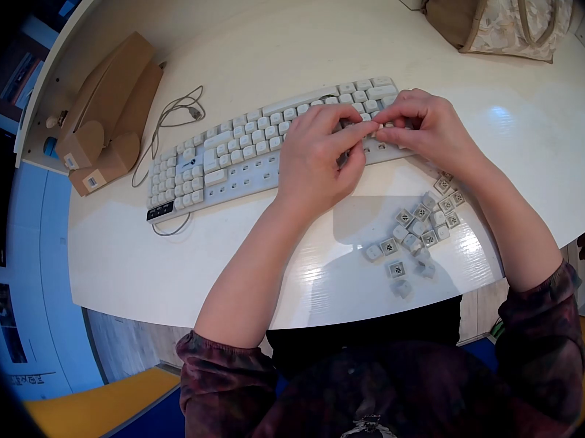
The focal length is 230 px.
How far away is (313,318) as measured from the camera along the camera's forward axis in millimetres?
253

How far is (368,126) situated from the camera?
0.212 m

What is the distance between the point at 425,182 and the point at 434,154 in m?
0.058

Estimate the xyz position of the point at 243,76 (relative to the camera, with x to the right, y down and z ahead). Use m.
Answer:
(-0.092, -0.253, 0.337)

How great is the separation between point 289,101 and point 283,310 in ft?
0.898

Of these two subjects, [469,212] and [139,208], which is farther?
[139,208]

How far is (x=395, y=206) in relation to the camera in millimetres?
239

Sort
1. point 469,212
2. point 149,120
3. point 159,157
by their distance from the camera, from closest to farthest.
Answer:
1. point 469,212
2. point 159,157
3. point 149,120

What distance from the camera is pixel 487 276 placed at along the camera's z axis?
191mm

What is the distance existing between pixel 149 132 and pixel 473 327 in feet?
4.557

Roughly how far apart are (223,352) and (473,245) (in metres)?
0.316

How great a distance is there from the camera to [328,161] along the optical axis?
20.0cm

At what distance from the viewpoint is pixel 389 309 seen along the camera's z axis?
228 mm

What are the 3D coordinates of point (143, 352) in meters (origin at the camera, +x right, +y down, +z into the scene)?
(-1.244, 1.091, 1.289)

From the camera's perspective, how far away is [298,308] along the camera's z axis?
260mm

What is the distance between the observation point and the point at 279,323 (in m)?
0.266

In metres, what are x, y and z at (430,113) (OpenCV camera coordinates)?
(0.129, -0.100, 0.165)

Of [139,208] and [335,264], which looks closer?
[335,264]

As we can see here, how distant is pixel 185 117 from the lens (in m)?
0.355

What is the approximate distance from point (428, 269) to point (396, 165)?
0.418 ft

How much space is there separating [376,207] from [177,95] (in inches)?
17.58

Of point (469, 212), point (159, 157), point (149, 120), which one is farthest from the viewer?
point (149, 120)

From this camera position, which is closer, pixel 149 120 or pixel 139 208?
pixel 139 208
